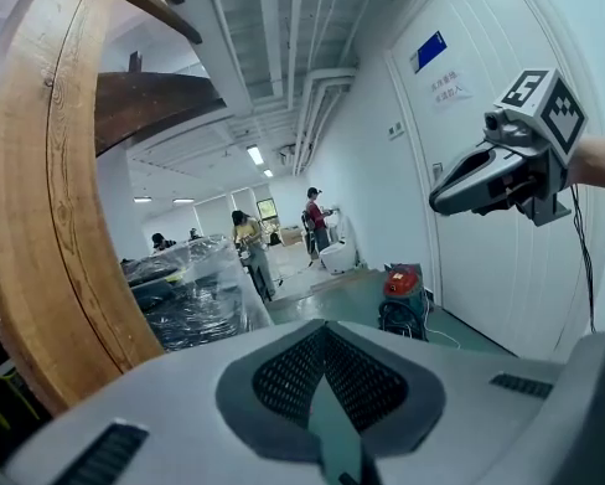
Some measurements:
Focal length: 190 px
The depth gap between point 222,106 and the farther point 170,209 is 2.86m.
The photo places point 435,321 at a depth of 1.19m.
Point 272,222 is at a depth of 4.73m.
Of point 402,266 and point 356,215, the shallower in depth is point 402,266.
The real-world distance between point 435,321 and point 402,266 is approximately 0.53m.
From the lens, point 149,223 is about 4.46m away.
